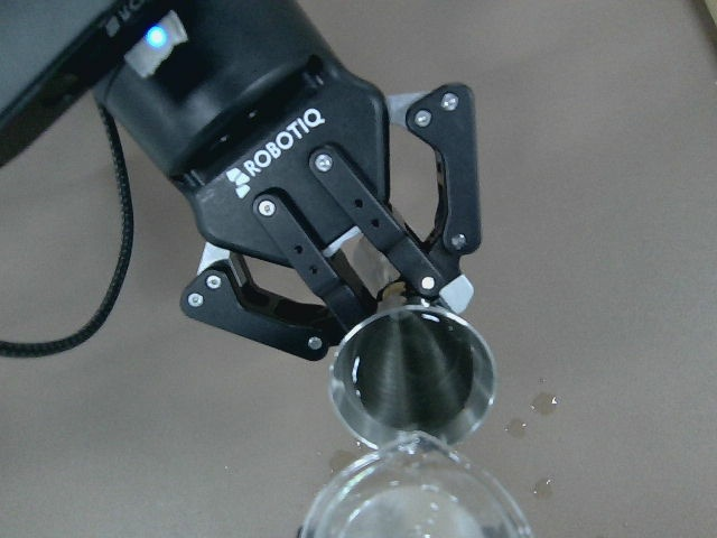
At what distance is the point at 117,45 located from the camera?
0.449ft

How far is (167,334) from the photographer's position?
36.7cm

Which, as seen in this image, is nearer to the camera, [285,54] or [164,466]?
[285,54]

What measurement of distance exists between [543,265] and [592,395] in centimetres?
8.6

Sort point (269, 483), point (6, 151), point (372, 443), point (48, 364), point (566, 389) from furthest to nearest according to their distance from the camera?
point (48, 364) > point (269, 483) > point (566, 389) > point (372, 443) > point (6, 151)

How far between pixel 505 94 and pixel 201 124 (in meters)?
0.248

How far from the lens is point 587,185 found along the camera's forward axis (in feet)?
1.100

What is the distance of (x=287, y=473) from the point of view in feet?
1.130

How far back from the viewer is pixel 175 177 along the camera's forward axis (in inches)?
7.25

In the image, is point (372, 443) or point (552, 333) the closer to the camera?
point (372, 443)

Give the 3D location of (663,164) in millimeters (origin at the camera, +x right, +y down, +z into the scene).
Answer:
(194, -66, 330)

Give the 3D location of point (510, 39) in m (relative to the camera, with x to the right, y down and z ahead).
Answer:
(0.102, -0.155, 0.352)

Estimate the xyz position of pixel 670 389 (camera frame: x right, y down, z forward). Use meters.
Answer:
(0.190, 0.075, 0.316)

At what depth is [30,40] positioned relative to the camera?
0.108 meters

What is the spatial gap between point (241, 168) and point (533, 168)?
0.223 meters

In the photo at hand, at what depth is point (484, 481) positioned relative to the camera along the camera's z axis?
1.008 ft

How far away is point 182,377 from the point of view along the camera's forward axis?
36.2 centimetres

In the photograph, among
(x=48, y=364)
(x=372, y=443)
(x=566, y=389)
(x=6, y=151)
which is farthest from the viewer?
(x=48, y=364)

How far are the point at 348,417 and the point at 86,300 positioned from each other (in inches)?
11.65

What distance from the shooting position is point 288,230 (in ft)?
0.611

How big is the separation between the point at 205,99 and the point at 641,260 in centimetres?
28.4

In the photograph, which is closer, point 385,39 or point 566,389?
point 566,389

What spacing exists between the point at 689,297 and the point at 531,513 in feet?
0.544
